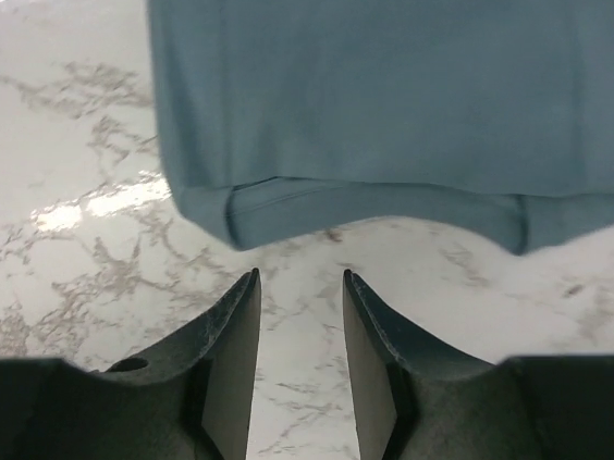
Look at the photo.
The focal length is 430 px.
How far does the camera sit from the spot at pixel (47, 144)?
(A) 35.1 centimeters
(B) 19.5 centimeters
(C) 10.8 centimeters
(B)
Checking: how far is the spot at pixel (91, 201) from the spot at pixel (407, 338)?
(A) 17.4 centimeters
(B) 9.8 centimeters
(A)
Quick one: depth of the spot at pixel (69, 289)?
(A) 21.8 centimeters
(B) 31.4 centimeters
(A)
Distance of the spot at pixel (62, 333) from the lens?
(A) 8.1 centimeters
(B) 11.4 centimeters
(C) 16.1 centimeters
(D) 22.6 centimeters
(D)
